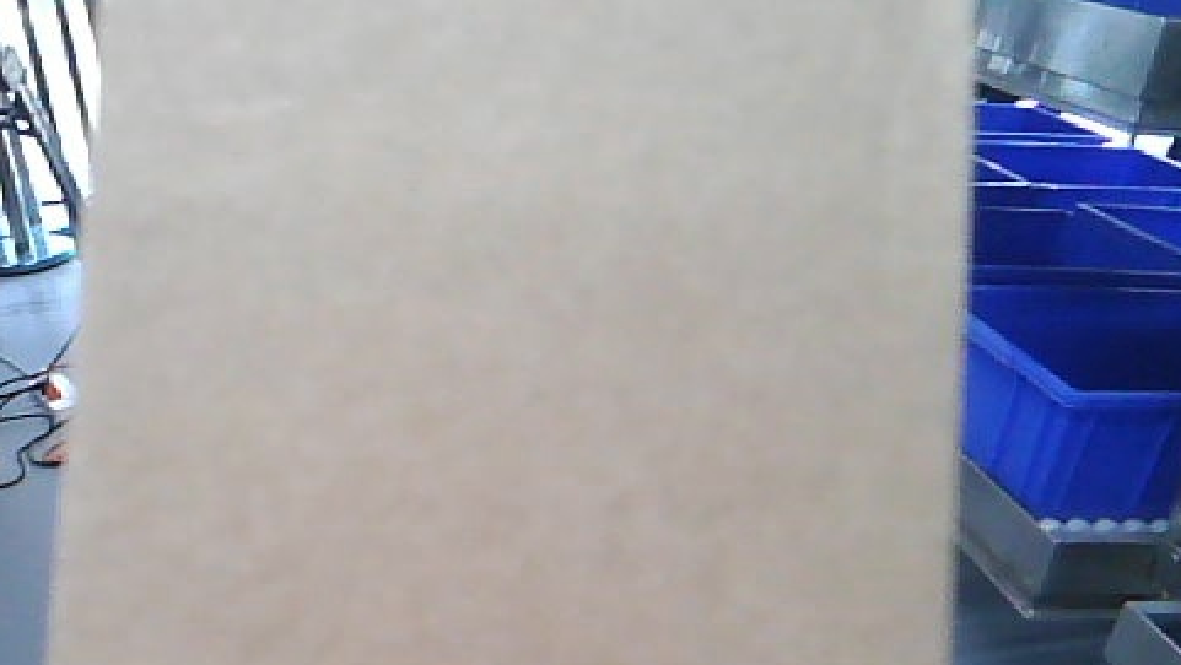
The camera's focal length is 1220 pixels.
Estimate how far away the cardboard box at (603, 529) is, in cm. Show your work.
Physical size ≈ 5.3 cm
Edges: (62, 506), (954, 545)
Size in the image = √((954 − 62)² + (545 − 506)²) = 893 px
Depth = focal length × physical size ÷ size in the image = 1220 × 5.3 ÷ 893 = 7.2 cm
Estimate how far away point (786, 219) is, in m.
0.074
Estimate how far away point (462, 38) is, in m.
0.074
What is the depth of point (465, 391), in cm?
7.3
